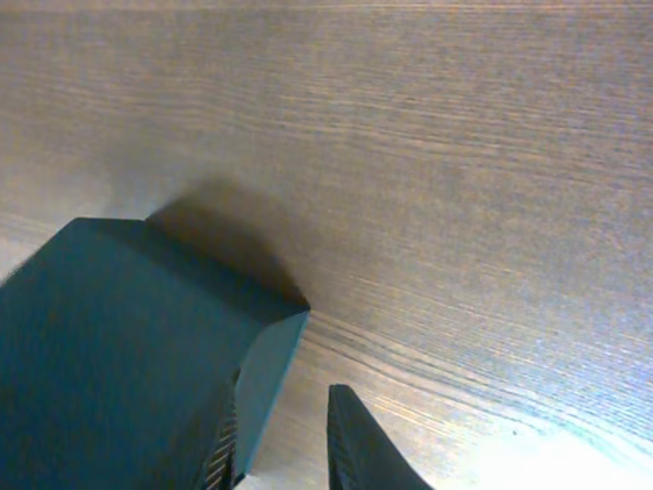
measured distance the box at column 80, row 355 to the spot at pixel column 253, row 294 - 135 millimetres.
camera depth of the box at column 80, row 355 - 281 millimetres.
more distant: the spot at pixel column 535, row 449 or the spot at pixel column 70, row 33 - The spot at pixel column 70, row 33.
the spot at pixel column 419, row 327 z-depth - 343 millimetres.
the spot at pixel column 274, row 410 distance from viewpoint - 393 millimetres.
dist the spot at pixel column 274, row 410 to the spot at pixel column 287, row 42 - 320 millimetres.
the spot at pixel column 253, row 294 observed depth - 357 millimetres.
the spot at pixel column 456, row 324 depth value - 333 millimetres.
